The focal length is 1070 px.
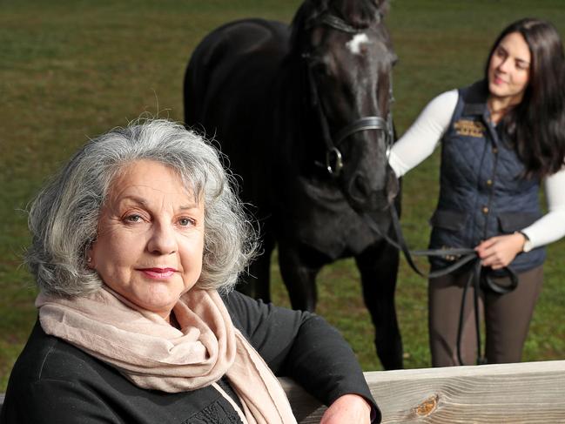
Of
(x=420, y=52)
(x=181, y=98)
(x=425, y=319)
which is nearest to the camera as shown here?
(x=425, y=319)

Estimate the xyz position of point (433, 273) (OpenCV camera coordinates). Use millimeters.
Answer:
(612, 250, 4320)

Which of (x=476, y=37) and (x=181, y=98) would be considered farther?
(x=476, y=37)

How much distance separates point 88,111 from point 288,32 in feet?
27.4

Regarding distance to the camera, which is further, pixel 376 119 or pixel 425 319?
pixel 425 319

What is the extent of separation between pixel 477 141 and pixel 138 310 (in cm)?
216

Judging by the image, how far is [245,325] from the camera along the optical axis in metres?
2.80

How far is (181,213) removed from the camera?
2.44 meters

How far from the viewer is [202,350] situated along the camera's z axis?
2.42m

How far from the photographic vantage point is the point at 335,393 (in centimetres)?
258

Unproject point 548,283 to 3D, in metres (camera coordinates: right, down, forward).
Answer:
(1.95, 0.52, 7.85)

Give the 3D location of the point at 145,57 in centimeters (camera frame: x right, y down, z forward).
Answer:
(-257, -289, 2009)

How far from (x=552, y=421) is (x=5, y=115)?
502 inches

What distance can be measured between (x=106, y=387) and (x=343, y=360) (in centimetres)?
69

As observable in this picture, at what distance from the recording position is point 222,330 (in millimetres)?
2535

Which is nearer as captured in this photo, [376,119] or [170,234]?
[170,234]

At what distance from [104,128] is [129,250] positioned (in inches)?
445

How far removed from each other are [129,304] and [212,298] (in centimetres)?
28

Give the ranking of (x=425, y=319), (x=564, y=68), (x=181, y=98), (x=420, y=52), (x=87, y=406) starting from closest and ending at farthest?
(x=87, y=406) → (x=564, y=68) → (x=425, y=319) → (x=181, y=98) → (x=420, y=52)

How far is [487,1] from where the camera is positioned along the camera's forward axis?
32.0m

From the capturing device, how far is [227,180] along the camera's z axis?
2678 millimetres

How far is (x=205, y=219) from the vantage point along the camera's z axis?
261cm

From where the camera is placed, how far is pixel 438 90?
54.0ft
